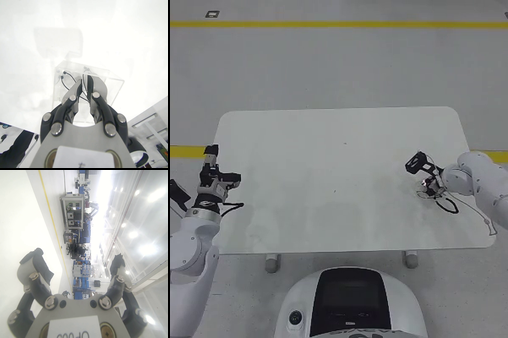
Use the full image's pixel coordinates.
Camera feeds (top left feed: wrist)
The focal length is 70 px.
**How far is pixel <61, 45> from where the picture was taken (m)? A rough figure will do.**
0.11 meters

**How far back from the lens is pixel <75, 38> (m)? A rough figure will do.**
0.10 meters

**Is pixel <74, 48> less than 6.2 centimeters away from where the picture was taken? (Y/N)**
N

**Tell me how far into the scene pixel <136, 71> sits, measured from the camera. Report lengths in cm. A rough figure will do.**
14 centimeters

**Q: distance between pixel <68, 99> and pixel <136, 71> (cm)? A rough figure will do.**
15 centimeters

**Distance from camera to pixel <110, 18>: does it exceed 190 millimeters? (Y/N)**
N

